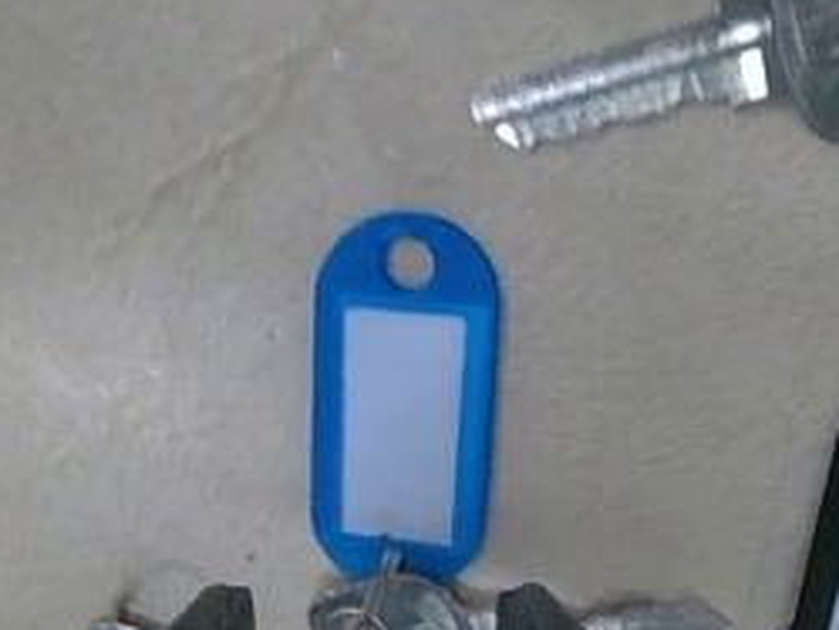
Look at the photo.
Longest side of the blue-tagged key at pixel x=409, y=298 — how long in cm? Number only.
4.3

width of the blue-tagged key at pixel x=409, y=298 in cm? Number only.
2.2

